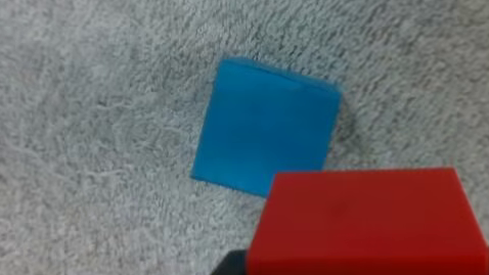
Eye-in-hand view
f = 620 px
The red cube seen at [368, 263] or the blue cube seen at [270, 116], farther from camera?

the blue cube

